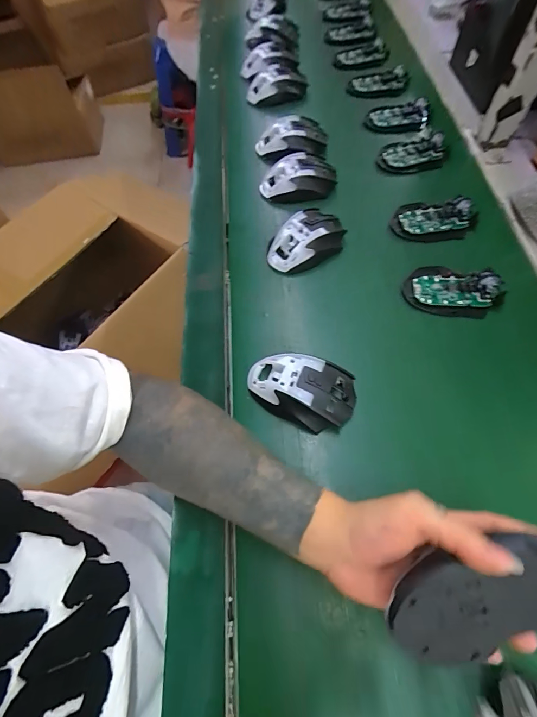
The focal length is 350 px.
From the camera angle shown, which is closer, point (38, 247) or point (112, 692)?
point (112, 692)

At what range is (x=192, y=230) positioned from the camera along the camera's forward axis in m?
0.499

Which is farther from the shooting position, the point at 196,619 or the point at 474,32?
the point at 474,32

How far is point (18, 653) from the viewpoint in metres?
0.205

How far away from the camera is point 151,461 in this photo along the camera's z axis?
0.296 metres

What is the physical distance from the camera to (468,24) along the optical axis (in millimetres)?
652

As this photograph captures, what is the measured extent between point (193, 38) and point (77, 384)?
5.131 ft

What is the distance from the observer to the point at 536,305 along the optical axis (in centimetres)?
55.3

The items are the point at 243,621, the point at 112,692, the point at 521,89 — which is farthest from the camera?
the point at 521,89

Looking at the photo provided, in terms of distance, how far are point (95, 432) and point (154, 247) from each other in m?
0.559

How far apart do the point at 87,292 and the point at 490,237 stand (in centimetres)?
84.9

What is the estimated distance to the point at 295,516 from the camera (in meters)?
0.264

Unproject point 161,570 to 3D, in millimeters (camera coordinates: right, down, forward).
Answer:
(-123, 245, 404)

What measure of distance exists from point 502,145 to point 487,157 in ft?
0.077

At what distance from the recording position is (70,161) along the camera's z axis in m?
1.788

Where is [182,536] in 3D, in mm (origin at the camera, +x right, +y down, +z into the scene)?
(-77, 159, 311)

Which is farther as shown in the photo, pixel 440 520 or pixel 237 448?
pixel 237 448

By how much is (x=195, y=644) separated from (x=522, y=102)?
77.6 cm

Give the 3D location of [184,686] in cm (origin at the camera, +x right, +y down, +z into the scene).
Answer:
(-6.6, 25.5, 27.2)

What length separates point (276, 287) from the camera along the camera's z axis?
46.8cm

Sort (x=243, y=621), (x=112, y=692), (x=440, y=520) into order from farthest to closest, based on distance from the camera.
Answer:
(x=243, y=621) > (x=112, y=692) > (x=440, y=520)

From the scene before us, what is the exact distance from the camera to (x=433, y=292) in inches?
17.27

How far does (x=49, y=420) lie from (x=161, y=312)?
1.409 ft
